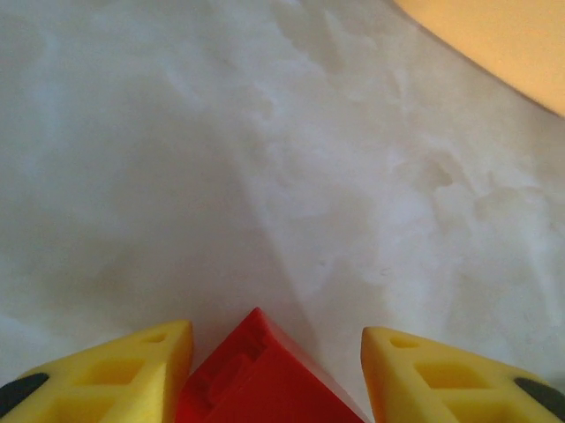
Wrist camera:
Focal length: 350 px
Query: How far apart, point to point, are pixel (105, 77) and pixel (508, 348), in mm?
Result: 161
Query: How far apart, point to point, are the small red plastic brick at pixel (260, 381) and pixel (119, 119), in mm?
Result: 78
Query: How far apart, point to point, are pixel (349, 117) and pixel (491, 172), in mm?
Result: 60
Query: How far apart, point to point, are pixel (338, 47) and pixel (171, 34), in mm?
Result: 53
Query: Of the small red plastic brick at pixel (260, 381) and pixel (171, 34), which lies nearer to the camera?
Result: small red plastic brick at pixel (260, 381)
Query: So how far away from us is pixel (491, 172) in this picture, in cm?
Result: 12.8
